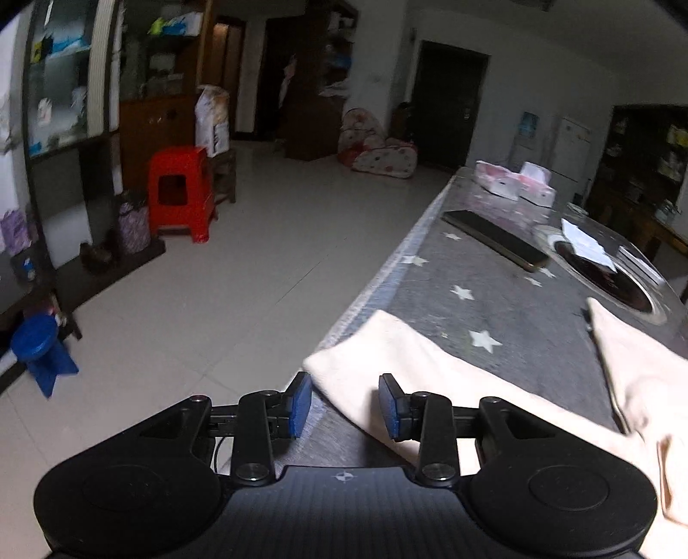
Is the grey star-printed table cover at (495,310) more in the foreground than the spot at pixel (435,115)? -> Yes
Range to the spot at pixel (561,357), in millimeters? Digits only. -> 229
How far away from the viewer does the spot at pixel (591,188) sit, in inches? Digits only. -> 134.6
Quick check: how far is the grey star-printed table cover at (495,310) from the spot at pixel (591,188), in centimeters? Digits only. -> 496.0
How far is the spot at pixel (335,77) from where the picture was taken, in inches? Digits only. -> 130.5
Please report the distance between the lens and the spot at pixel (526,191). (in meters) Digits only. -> 0.744
